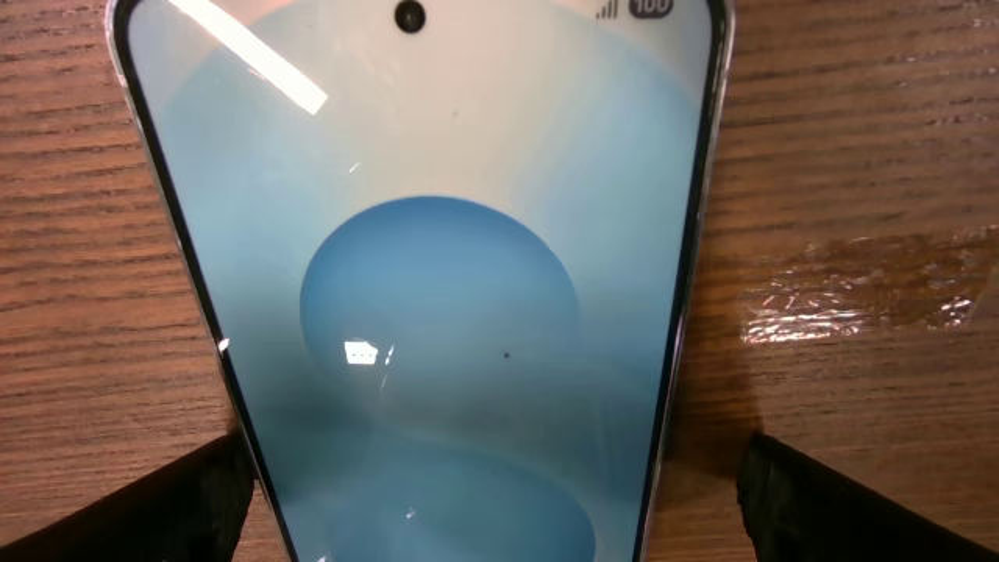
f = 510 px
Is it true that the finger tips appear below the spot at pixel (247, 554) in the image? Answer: no
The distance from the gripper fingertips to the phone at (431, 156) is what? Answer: about 0.06 metres
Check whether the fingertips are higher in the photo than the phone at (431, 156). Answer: no
